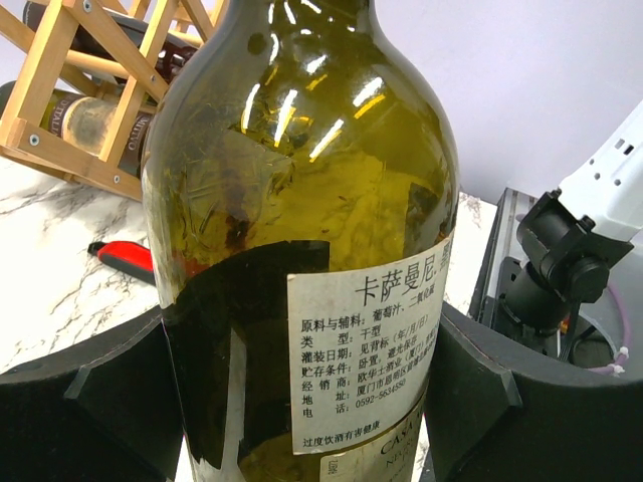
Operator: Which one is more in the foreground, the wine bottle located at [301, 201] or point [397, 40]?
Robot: the wine bottle located at [301, 201]
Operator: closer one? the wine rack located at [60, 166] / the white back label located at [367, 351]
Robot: the white back label
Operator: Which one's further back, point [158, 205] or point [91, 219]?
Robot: point [91, 219]
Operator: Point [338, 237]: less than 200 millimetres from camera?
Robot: yes
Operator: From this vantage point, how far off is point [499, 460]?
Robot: 74 millimetres
